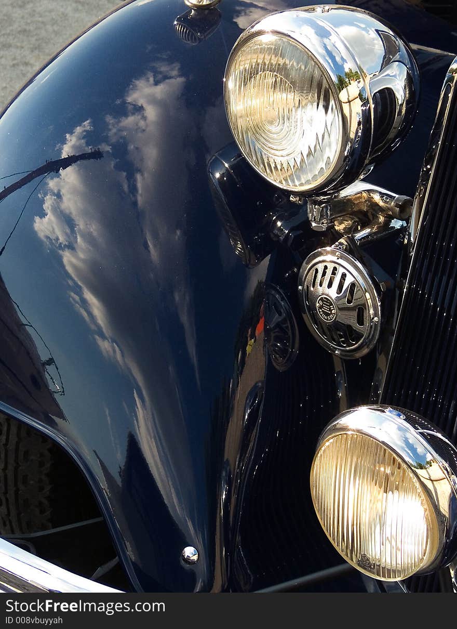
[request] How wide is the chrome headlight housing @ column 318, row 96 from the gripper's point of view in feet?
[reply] Roughly 0.7ft
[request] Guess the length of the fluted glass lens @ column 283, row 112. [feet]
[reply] Roughly 0.6ft
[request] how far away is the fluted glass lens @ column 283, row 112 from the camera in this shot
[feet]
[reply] Roughly 4.5ft
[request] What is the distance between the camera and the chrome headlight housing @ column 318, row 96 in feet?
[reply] Roughly 4.3ft
